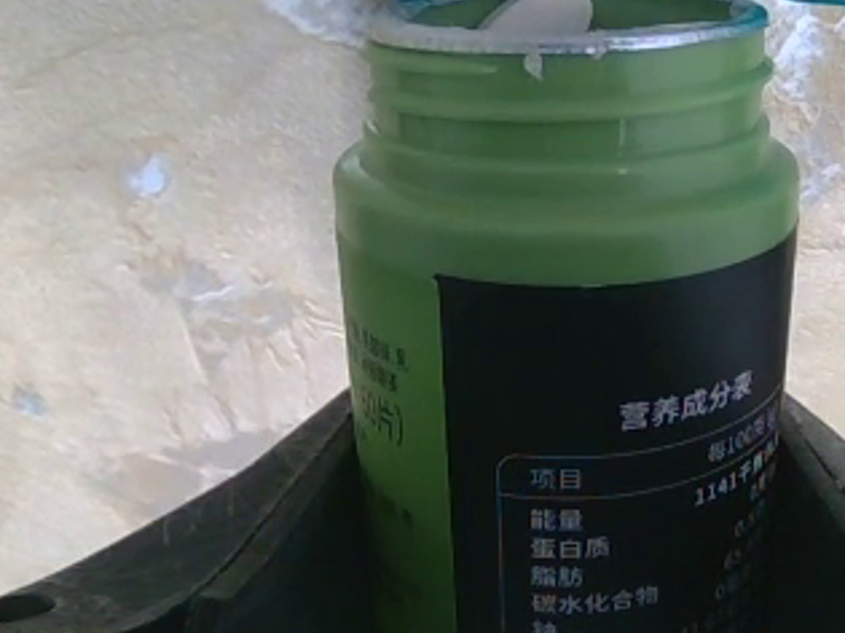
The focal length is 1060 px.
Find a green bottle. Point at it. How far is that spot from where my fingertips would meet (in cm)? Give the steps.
Where the fingertips would meet: pixel (571, 406), depth ≈ 14.9 cm
Green bottle: pixel (561, 237), depth ≈ 9.2 cm
Forward = object depth − fingertip depth = 9.2 − 14.9 = -5.7 cm
Right of the fingertips ≈ 0.0 cm
Down from the fingertips ≈ -2.2 cm
Distance = √(forward² + right² + down²) = √((-5.7)² + 0.0² + (-2.2)²) = 6.1 cm
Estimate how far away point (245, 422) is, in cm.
21.8
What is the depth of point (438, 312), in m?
0.097
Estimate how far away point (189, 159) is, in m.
0.164
